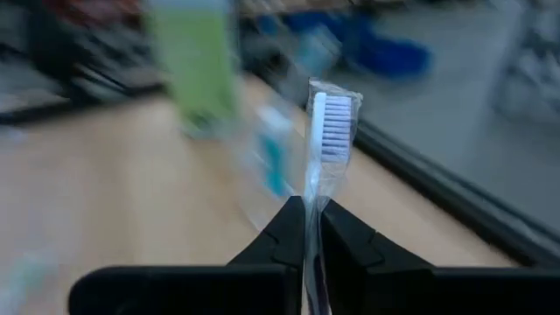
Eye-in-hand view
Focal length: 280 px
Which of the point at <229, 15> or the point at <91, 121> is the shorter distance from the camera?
The point at <229, 15>.
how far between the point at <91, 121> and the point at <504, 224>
0.637 m.
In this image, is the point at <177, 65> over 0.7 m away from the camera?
No.
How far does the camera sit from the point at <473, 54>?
3.378 m.
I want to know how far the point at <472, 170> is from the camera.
1.691 m.
